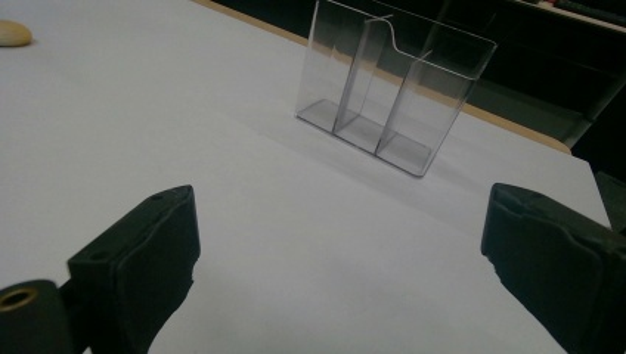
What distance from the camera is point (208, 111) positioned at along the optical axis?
272mm

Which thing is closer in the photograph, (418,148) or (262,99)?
(418,148)

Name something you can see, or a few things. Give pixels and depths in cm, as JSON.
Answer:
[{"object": "organizer", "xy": [391, 89], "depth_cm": 23.2}]

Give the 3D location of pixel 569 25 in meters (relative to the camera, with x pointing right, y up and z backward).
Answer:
(0.759, 0.450, -0.937)

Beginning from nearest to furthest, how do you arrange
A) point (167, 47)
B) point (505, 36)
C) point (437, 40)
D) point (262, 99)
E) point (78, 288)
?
point (78, 288)
point (437, 40)
point (262, 99)
point (167, 47)
point (505, 36)

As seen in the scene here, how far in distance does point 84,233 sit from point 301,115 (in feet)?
0.62

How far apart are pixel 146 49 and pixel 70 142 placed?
0.18 meters

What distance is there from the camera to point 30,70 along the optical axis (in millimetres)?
263

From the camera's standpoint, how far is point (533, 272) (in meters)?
0.07

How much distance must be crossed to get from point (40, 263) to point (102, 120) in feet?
0.40

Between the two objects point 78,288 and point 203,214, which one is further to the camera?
point 203,214

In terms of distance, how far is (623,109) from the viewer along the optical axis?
4.404ft

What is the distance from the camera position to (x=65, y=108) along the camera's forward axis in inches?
9.22

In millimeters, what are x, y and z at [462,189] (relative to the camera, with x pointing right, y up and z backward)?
(124, -9, -261)

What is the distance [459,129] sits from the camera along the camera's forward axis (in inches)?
13.85

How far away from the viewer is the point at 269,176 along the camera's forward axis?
8.82 inches

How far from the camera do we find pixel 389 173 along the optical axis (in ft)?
0.84

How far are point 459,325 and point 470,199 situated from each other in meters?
0.12
